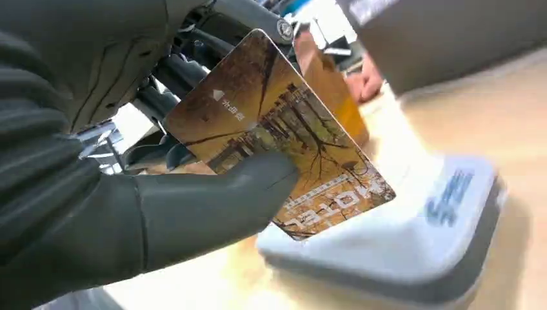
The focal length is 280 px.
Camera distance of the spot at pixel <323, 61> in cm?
~32.2 centimeters
